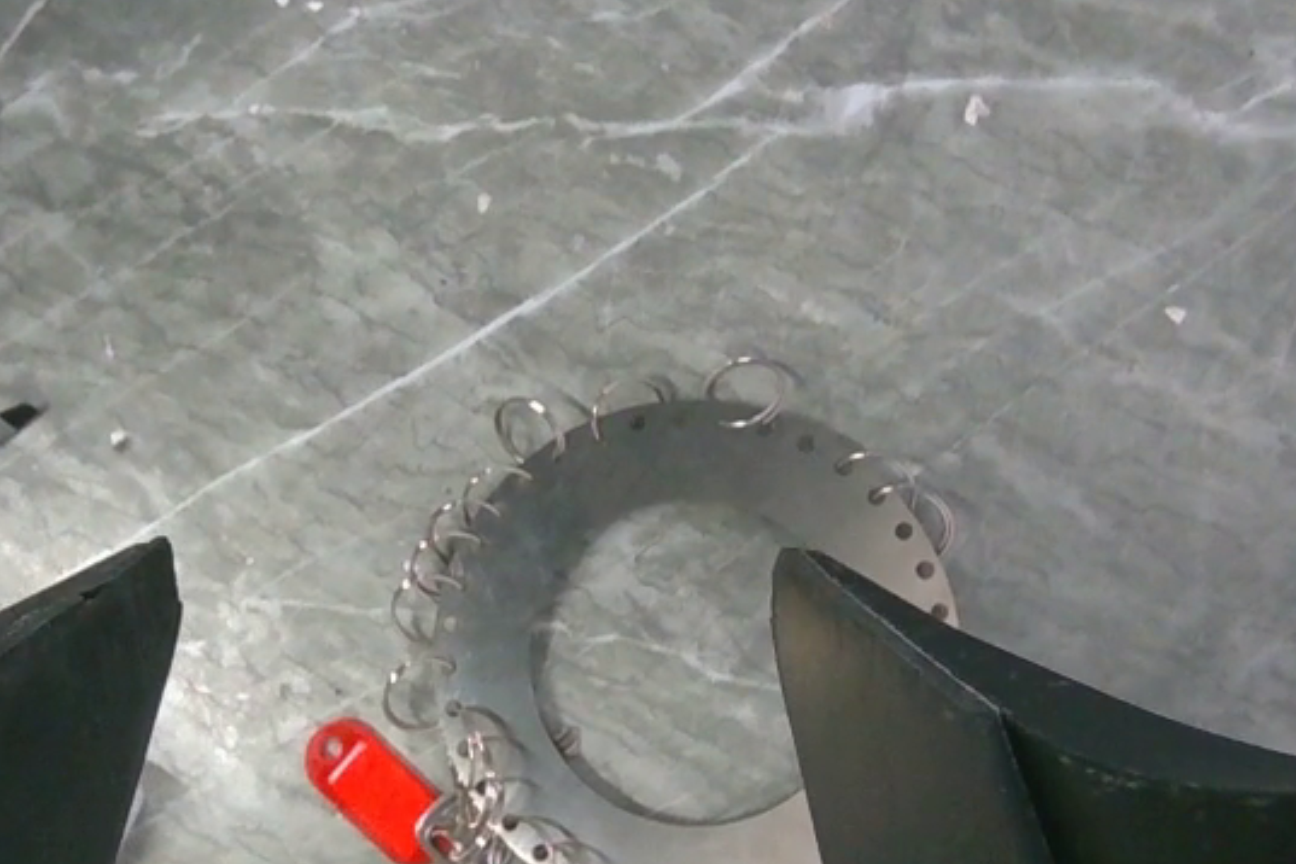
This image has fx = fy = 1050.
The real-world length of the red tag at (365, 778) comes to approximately 39 mm.
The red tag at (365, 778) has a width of 23 mm.
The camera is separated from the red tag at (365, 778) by 293 mm.
